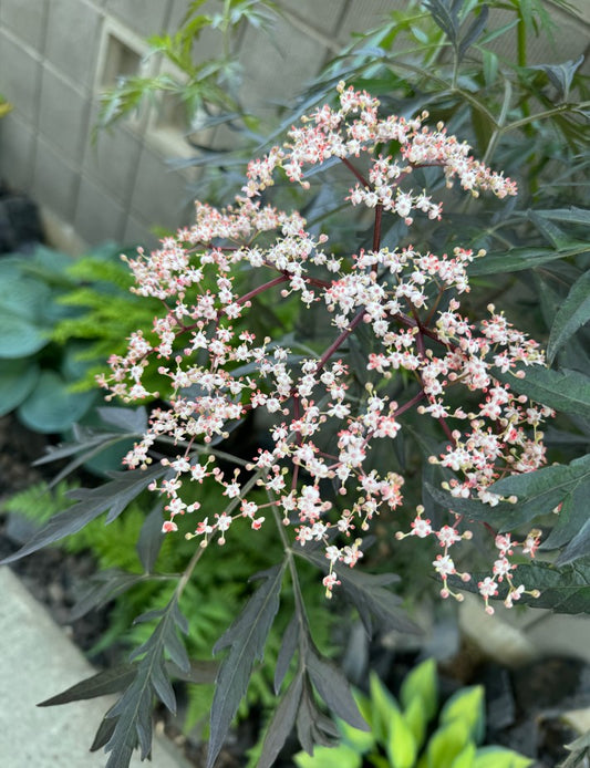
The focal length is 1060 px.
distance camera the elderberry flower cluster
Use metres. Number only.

0.46

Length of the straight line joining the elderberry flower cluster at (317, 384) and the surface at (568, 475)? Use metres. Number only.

0.11

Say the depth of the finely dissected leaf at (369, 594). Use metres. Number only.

0.48

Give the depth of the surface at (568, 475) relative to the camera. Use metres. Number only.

0.41

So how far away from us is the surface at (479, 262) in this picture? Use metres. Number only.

0.44

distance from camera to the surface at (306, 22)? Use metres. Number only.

0.72

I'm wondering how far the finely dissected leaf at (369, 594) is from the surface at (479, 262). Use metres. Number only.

0.16

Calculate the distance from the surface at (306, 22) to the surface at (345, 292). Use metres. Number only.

0.36

